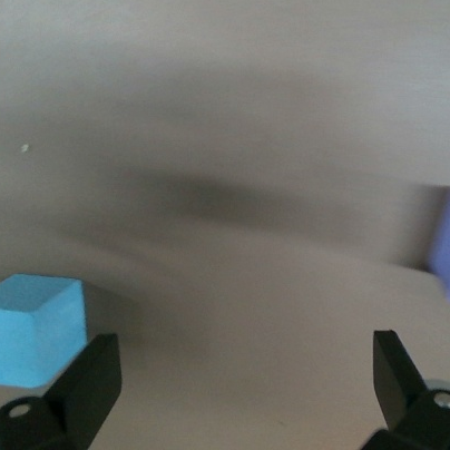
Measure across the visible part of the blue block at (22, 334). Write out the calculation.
Physical size ≈ 8.8 cm
Edge pixels: (19, 274), (26, 386)
Size in pixels = √((26 − 19)² + (386 − 274)²) = 112 px
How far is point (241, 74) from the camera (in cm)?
29.7
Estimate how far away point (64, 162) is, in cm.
33.0
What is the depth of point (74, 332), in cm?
34.6
